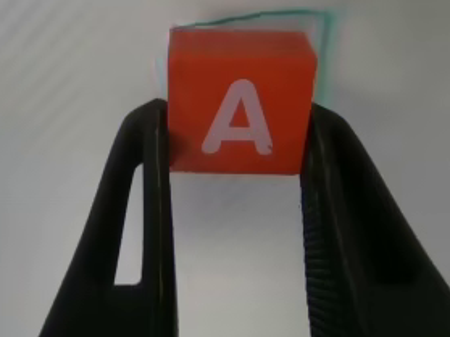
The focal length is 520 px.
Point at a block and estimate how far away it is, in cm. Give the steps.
Position in the image: (239, 71)
Endpoints: (170, 99), (310, 103)
Apparent size = √((310 - 170)² + (103 - 99)²) = 140 px
True size ≈ 3.1 cm
Distance from the camera = focal length · true size / apparent size = 520 · 3.1 / 140 = 11.5 cm
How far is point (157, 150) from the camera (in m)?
0.110
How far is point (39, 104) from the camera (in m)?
0.151
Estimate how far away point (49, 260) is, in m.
0.180
